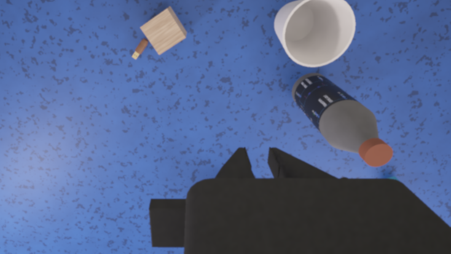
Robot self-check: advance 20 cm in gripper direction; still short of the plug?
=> yes
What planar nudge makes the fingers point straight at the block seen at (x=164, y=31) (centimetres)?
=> Move the gripper 7.6 cm left and 2.4 cm up.
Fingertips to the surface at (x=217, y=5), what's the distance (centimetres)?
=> Roughly 35.3 cm.
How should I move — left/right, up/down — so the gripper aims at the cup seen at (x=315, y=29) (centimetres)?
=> I'd say 15.8 cm right and 2.3 cm up.
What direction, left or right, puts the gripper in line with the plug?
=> Left for the plug.
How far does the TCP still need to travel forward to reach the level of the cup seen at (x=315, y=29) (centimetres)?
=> The cup seen at (x=315, y=29) is 33.3 cm ahead.
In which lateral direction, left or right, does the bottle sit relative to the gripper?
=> Pretty sure it's right.
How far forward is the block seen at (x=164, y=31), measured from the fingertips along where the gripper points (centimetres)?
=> Close to 30.1 cm.
